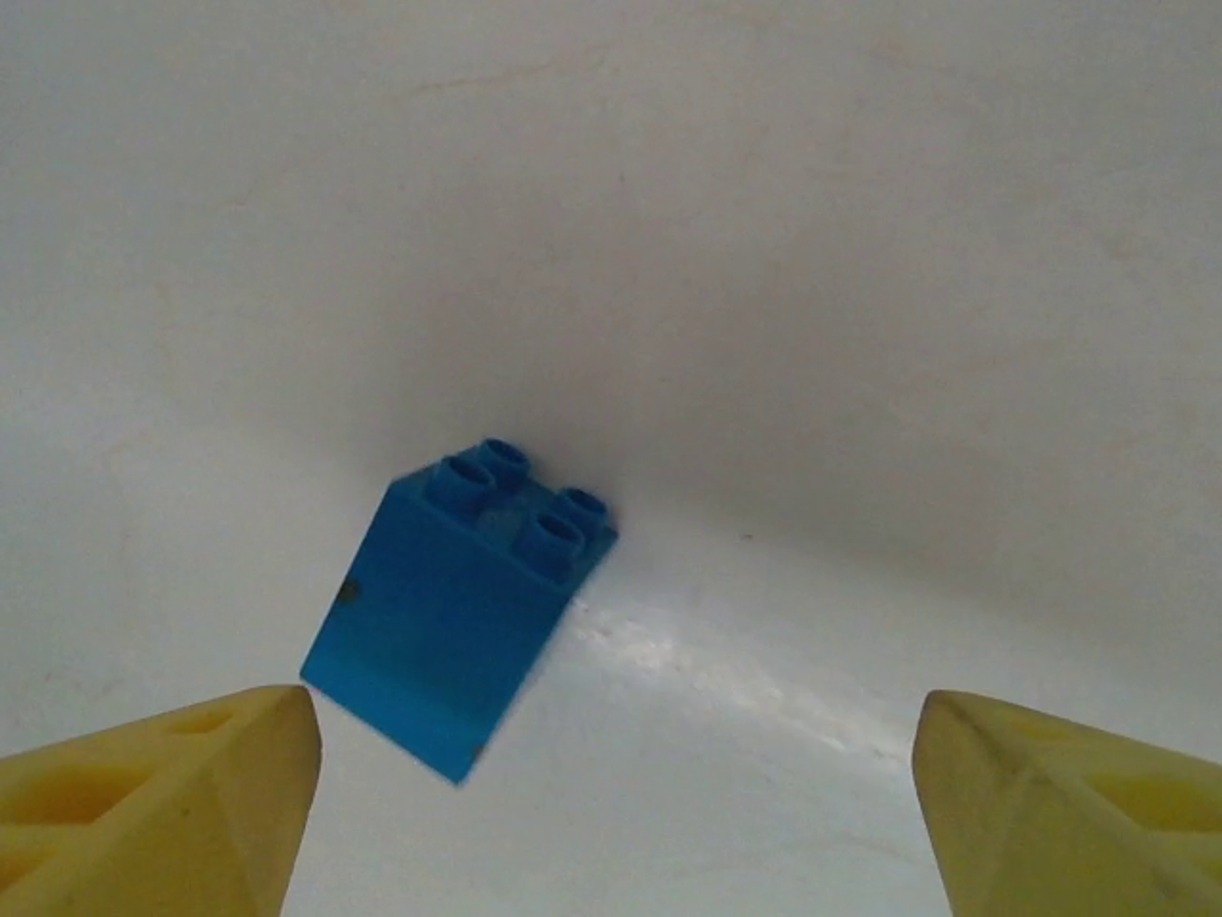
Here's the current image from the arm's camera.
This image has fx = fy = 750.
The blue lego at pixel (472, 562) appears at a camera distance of 0.108 metres.
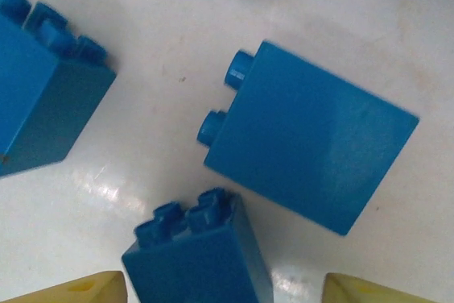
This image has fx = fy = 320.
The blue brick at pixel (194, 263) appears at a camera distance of 0.081 metres.
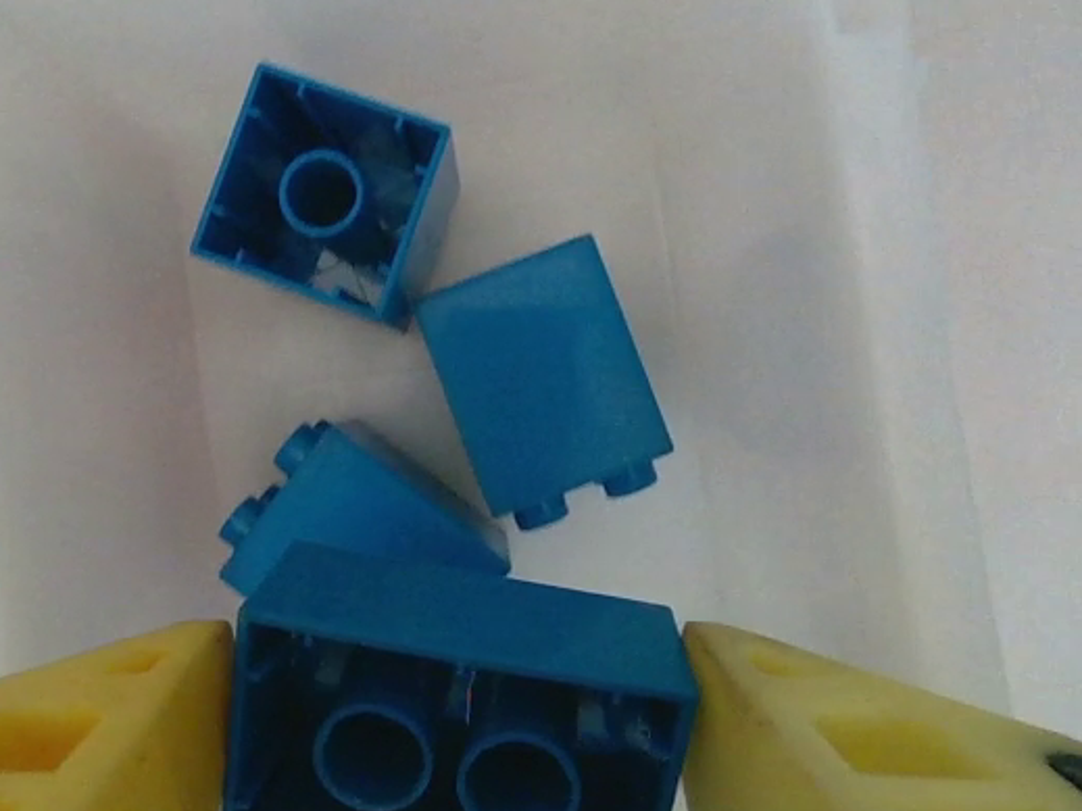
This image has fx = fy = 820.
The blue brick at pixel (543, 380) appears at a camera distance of 0.131 metres.
